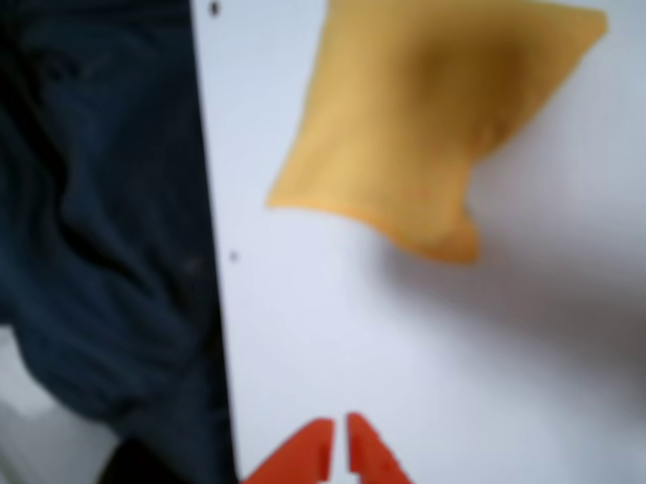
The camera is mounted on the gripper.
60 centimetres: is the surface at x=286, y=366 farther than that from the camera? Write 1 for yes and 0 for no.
0

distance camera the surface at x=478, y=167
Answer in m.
~0.148 metres.

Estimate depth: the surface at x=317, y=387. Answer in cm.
~27.4 centimetres.

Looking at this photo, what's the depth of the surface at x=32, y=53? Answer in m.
~0.348 metres.

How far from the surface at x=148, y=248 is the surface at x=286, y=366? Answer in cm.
~22.6 centimetres.

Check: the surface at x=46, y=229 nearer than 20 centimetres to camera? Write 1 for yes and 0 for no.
0

